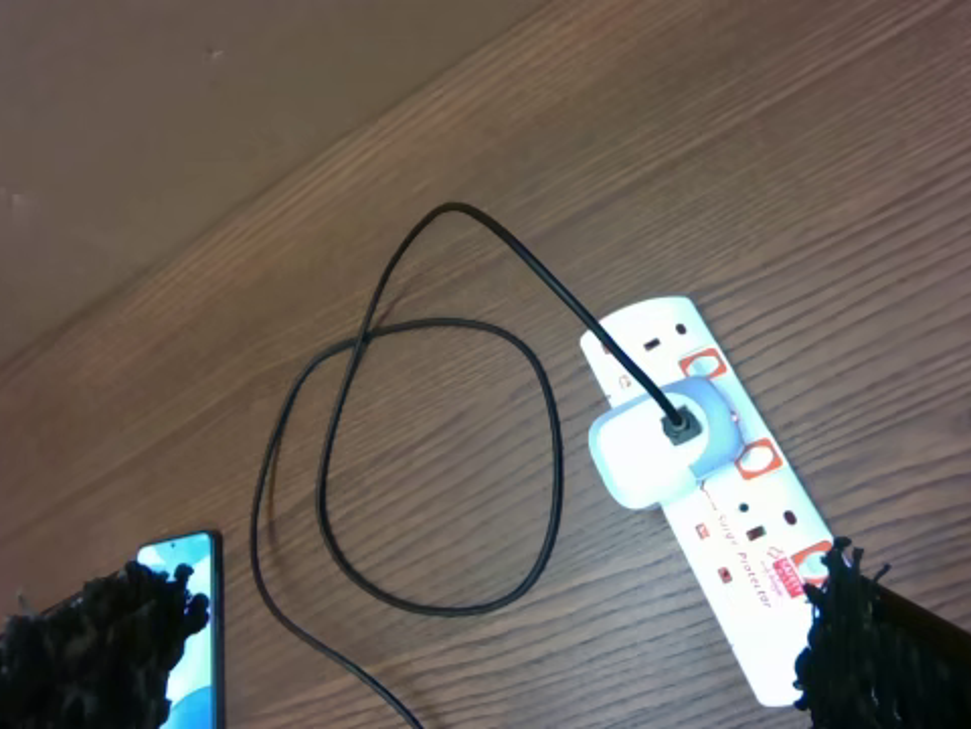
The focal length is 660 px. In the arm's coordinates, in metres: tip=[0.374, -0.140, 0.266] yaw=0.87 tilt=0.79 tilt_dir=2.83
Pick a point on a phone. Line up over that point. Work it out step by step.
Phone: at (195, 685)
Spot straight below the gripper: (688, 569)
Offset right in the image ≈ -0.325 m
Offset up in the image ≈ -0.079 m
Image right, in the arm's axes = (cos(yaw), sin(yaw)) = (cos(0.87), sin(0.87)) = (0.645, 0.764)
Image up, in the arm's axes = (-sin(yaw), cos(yaw)) = (-0.764, 0.645)
Move = offset right * image right + offset up * image up = -0.325 * (0.645, 0.764) + (-0.079) * (-0.764, 0.645) = (-0.149, -0.299) m
Target = tip + move = (0.374, -0.140) + (-0.149, -0.299) = (0.225, -0.439) m
Distance to move = sqrt((-0.149)^2 + (-0.299)^2) = 0.334 m
Lined up already (within 0.02 m)? 0.334 >= 0.02, so no
